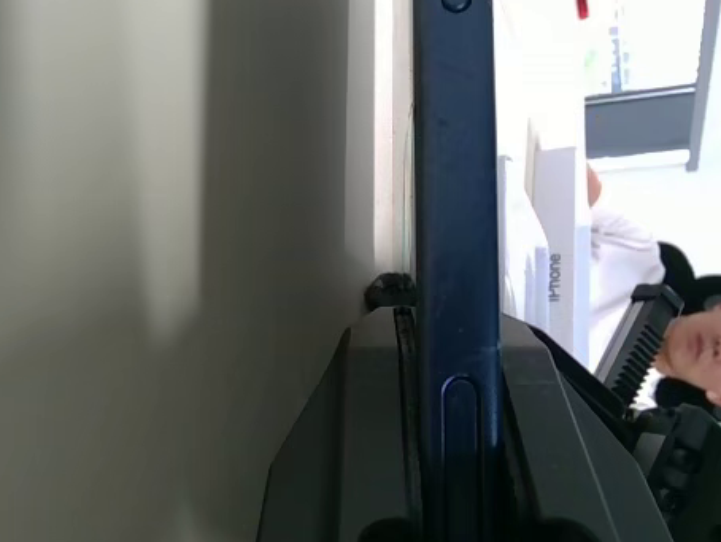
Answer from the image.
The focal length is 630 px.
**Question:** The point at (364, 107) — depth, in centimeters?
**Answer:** 14.2 cm.

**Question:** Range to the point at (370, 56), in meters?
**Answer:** 0.146 m.

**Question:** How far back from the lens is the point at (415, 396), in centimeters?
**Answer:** 7.3 cm.

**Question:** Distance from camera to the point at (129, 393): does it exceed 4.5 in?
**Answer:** No.

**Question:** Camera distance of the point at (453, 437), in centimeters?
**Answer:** 6.3 cm.

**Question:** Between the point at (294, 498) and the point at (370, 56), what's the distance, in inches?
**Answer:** 4.4 in.

